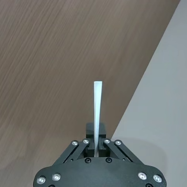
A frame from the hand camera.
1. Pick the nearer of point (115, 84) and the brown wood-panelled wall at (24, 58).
The closer one is the brown wood-panelled wall at (24, 58).
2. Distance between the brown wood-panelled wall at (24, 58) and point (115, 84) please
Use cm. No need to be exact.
~36 centimetres
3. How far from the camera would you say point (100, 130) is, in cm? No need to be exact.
About 16 centimetres.
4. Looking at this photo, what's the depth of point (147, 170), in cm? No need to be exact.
11 centimetres from the camera.
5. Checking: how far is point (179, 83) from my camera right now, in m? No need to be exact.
0.60 metres, roughly.
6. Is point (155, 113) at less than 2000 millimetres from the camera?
yes
